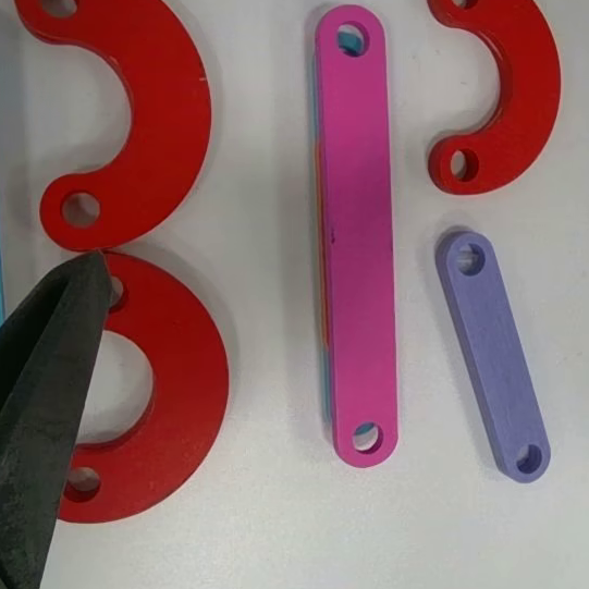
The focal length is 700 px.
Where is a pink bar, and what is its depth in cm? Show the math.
Location: (351, 75)
Endpoints: (347, 5), (367, 466)
Apparent size = √((367 − 347)² + (466 − 5)²) = 461 px
Actual size ≈ 13.2 cm
Distance from the camera = focal length × actual size / apparent size = 700 × 13.2 / 461 = 20.0 cm
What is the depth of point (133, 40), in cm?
17.5
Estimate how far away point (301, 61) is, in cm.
19.8
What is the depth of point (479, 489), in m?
0.24
